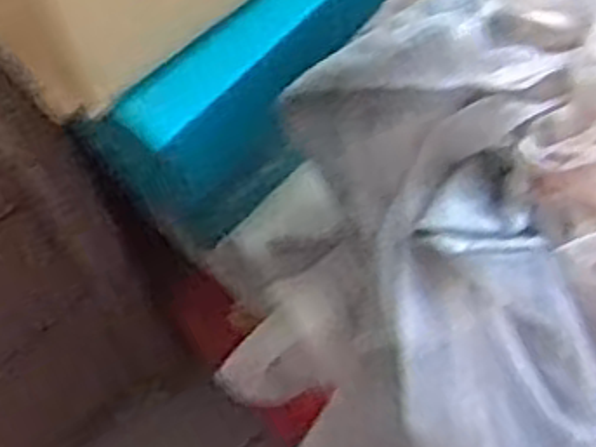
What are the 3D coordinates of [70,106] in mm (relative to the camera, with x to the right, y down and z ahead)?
(-88, -46, 433)

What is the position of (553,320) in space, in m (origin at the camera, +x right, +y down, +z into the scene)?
(0.087, 0.033, 0.367)

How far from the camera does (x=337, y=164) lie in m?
0.414

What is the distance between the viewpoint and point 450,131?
15.47 inches

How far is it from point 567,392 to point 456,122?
0.337ft

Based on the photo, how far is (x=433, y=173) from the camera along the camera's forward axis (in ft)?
1.304

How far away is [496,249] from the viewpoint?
38.1 centimetres

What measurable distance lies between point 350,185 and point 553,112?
0.081 metres

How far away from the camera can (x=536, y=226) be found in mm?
390

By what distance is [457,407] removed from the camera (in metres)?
0.358

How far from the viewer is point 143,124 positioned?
1.447 ft

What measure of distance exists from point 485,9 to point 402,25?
0.029 metres

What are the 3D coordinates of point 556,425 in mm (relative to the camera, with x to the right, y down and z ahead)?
(84, 65, 352)

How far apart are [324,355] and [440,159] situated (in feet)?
0.295

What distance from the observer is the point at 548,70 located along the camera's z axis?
38.2cm

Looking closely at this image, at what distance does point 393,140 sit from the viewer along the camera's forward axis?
39.9 cm

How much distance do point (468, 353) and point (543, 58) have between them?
10.8 cm

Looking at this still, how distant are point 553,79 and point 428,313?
95 mm
